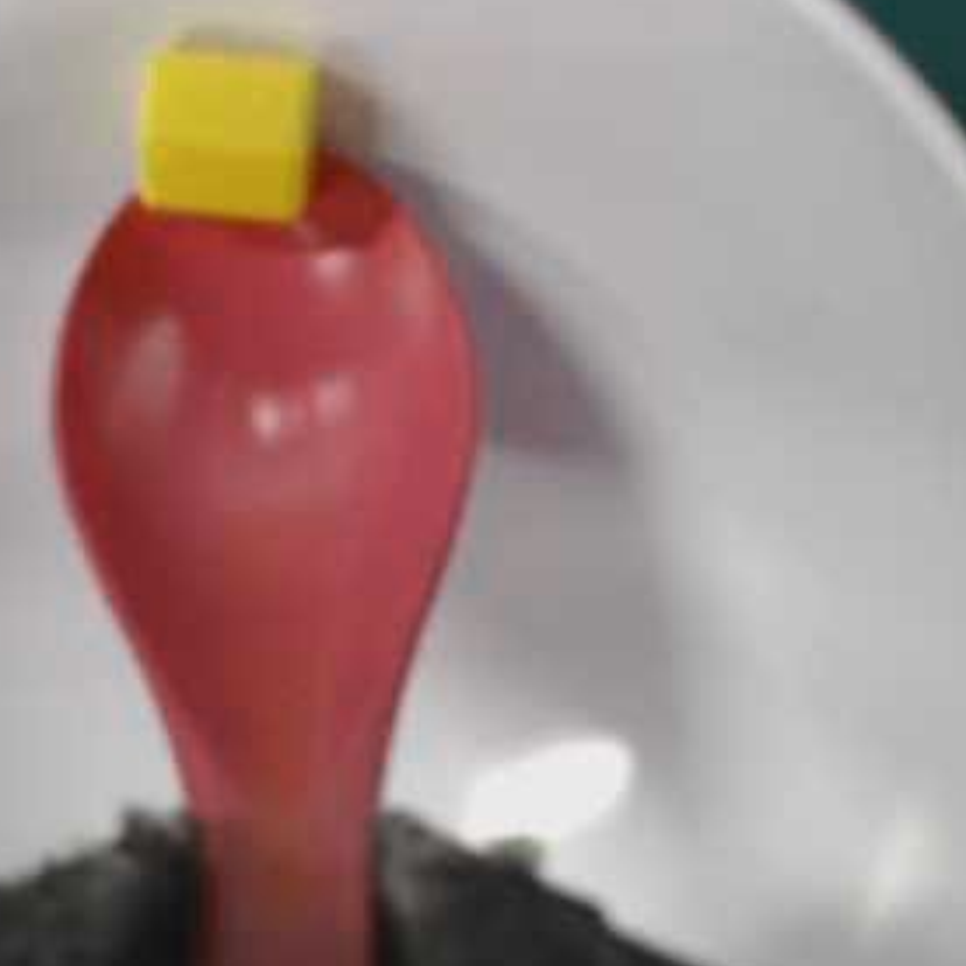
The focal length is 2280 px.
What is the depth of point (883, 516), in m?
0.201
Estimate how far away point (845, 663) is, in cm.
20.8
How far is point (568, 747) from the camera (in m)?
0.230
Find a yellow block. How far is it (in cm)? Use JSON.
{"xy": [225, 131], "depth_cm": 18.9}
